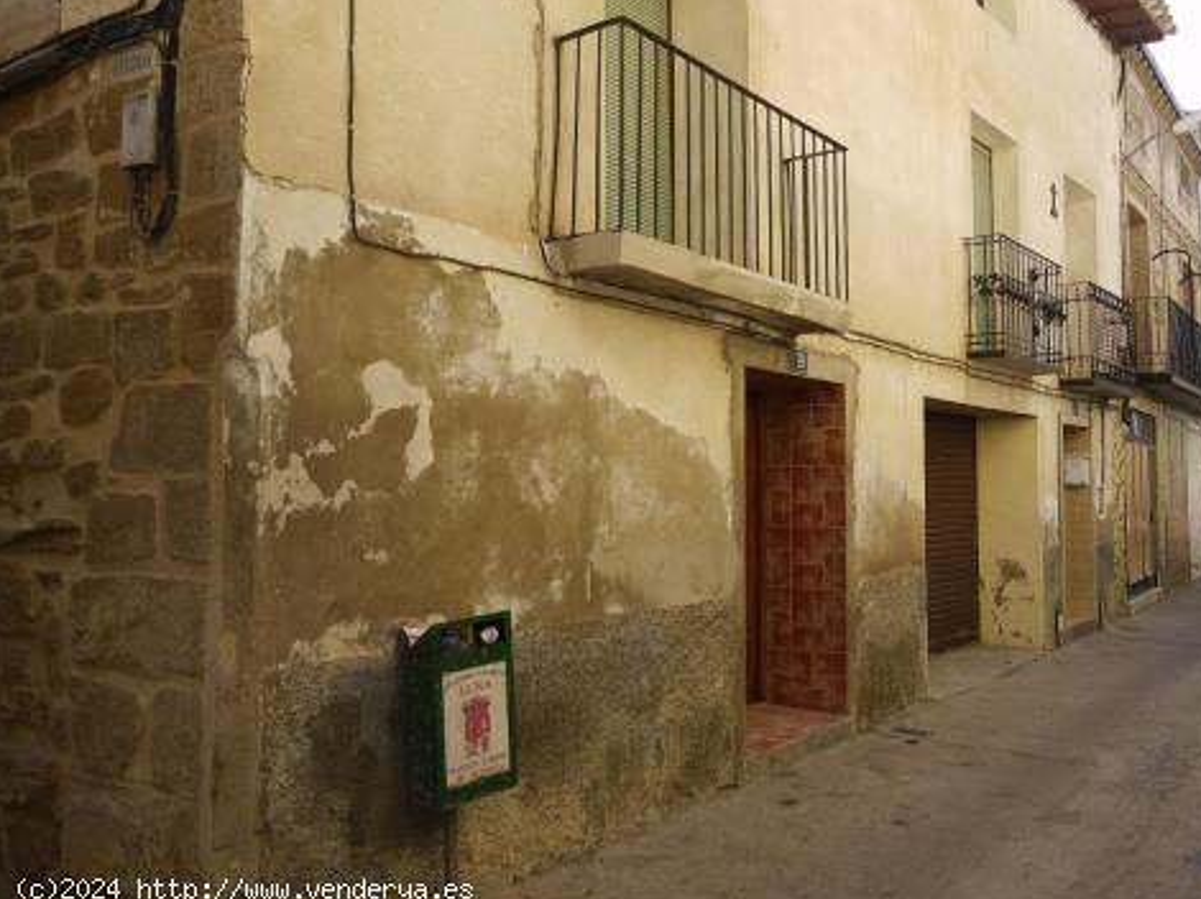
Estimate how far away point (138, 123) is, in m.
3.734
